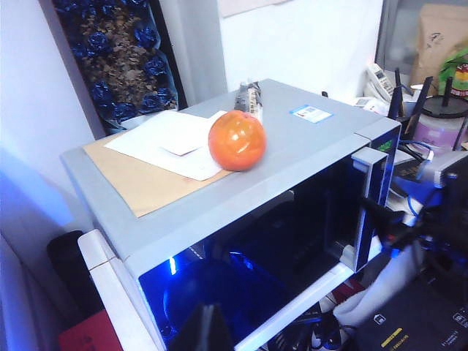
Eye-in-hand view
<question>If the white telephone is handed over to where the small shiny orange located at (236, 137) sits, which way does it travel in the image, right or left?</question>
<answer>left</answer>
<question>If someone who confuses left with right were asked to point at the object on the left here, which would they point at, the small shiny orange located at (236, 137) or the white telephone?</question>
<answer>the white telephone</answer>
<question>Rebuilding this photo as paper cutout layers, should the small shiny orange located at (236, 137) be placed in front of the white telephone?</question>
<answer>yes</answer>
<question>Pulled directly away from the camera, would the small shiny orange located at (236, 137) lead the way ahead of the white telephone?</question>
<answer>no</answer>
